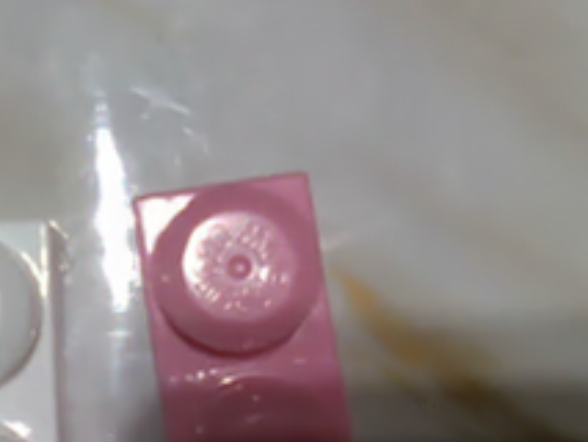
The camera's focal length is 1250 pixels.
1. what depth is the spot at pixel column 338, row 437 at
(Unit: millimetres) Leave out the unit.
195
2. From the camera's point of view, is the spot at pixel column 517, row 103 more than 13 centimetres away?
yes
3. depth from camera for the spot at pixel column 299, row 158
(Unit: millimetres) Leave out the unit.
237
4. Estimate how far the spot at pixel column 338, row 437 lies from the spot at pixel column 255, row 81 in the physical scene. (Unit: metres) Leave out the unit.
0.074
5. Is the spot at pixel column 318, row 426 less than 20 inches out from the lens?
yes
